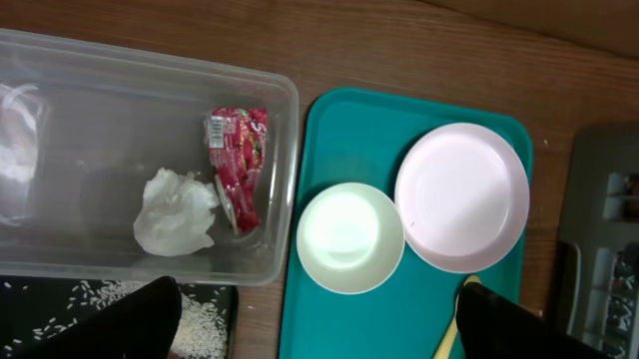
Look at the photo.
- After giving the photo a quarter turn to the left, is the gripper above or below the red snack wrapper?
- above
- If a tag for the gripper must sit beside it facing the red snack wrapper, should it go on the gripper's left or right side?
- left
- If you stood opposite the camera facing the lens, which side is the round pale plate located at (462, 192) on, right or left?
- left
